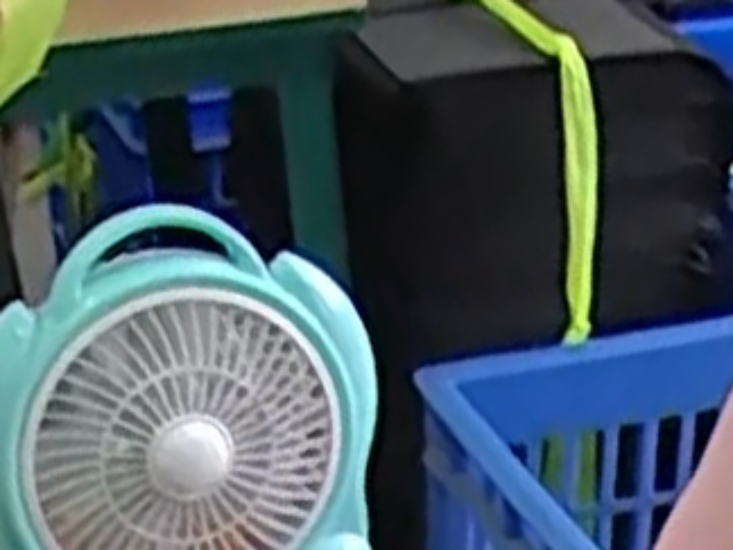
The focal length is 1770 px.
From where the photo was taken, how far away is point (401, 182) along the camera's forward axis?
1.23 meters

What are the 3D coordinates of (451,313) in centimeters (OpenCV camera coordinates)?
(6.0, 2.8, 126.7)

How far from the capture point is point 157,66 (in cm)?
105.6

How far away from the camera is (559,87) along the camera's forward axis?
1.28 m

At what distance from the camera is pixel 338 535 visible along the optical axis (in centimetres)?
102.4

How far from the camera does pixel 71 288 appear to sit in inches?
36.56

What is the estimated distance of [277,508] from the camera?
1.00 meters

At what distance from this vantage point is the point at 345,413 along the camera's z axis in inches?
40.05

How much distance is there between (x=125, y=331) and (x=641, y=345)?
42.4cm

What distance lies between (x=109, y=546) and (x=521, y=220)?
45.2 centimetres

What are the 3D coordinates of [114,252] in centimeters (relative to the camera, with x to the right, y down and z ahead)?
(-13.5, -1.2, 94.3)

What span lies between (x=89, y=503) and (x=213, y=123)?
0.75 meters

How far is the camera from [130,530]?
966mm

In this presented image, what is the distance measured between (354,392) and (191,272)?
0.414 ft

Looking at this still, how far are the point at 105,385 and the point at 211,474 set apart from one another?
0.262 ft

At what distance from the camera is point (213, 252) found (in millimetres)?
972

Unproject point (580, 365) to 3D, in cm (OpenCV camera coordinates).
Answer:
(14.4, 6.1, 120.9)
